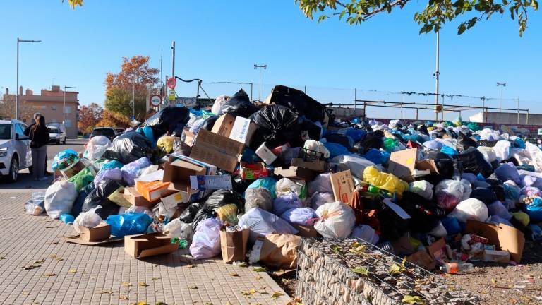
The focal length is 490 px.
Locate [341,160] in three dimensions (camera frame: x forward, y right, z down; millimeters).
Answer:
(7219, 1056, 121)

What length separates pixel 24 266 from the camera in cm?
486

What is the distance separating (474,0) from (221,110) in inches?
206

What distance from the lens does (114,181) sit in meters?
7.33

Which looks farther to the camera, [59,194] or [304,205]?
[59,194]

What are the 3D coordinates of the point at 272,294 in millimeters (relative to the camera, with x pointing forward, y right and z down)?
(4207, 9, 1227)

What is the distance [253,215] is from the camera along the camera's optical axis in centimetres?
545

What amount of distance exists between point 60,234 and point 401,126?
11625 millimetres

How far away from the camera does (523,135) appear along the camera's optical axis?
2202 cm

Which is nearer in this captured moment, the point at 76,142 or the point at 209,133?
the point at 209,133

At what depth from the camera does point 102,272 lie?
15.4 feet

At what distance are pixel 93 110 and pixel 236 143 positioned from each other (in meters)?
75.3

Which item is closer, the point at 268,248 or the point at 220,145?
the point at 268,248

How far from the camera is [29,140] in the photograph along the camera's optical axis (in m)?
12.6

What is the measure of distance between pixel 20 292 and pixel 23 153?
9.53m

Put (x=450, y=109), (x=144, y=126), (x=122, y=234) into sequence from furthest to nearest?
(x=450, y=109), (x=144, y=126), (x=122, y=234)

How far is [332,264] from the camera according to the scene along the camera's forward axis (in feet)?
11.3

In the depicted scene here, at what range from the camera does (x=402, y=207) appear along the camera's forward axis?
20.9 ft

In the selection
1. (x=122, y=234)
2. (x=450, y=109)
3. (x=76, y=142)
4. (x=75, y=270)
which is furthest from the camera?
(x=76, y=142)

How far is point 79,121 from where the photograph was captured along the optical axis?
78.8 metres

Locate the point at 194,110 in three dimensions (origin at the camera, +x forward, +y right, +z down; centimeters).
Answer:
(1104, -174, -96)

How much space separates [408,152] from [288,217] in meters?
2.55

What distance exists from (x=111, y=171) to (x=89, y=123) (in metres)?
75.8
